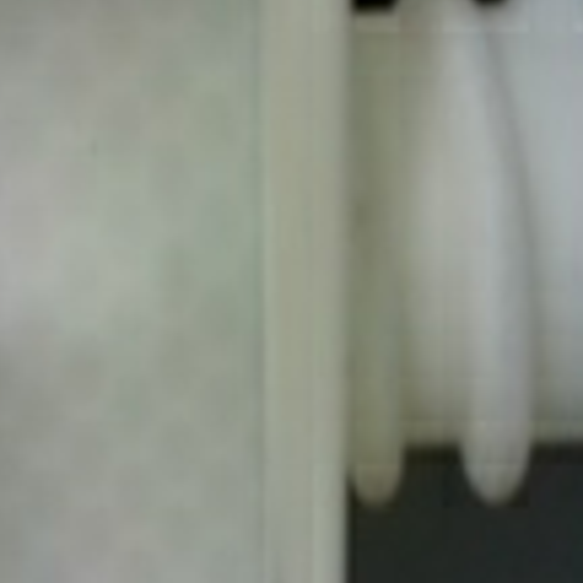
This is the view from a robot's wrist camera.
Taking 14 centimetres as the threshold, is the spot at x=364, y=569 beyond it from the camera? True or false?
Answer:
False
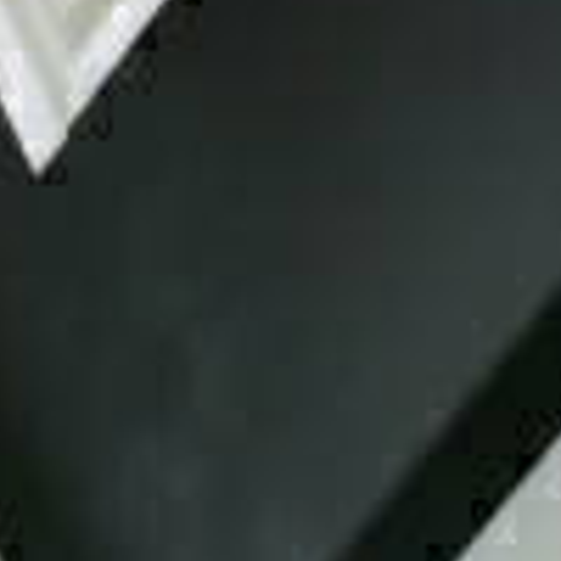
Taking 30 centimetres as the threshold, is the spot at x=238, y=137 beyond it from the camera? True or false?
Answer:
False
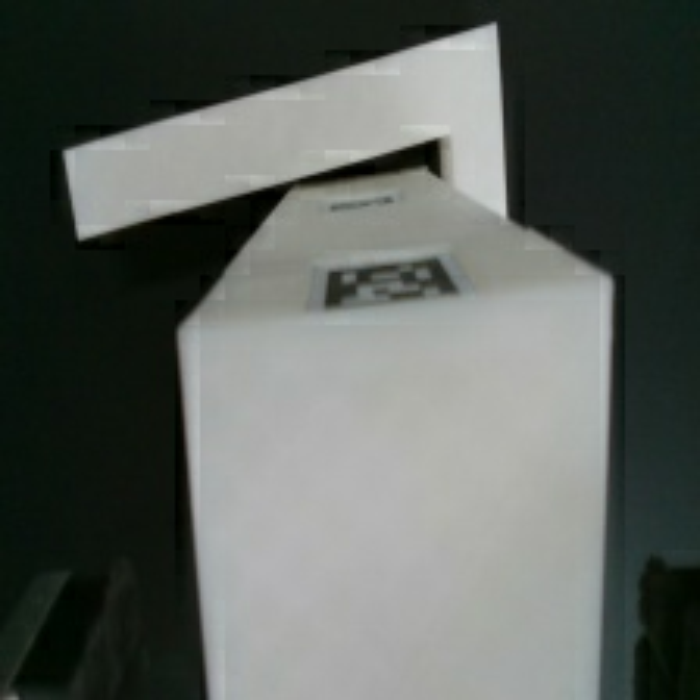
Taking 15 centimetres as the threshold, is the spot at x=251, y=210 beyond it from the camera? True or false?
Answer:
True
